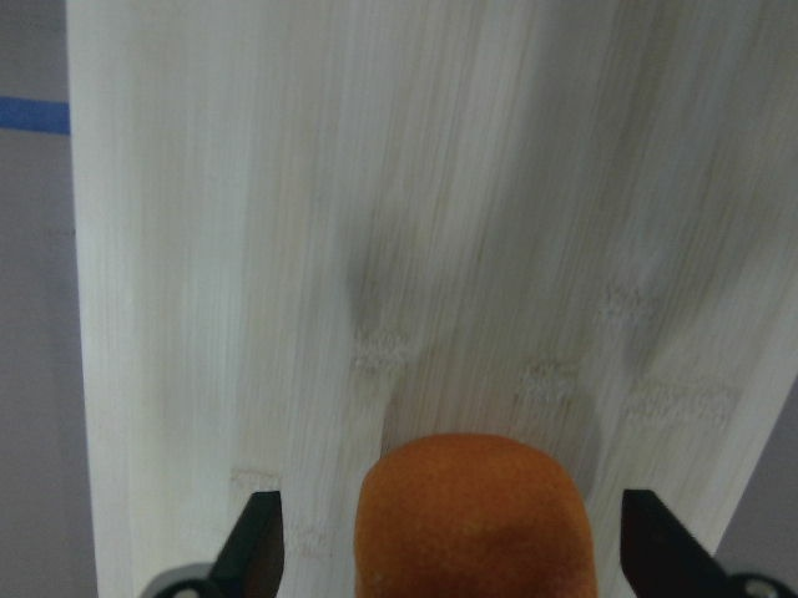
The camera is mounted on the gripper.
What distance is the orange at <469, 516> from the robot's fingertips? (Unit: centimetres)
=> 1.4 centimetres
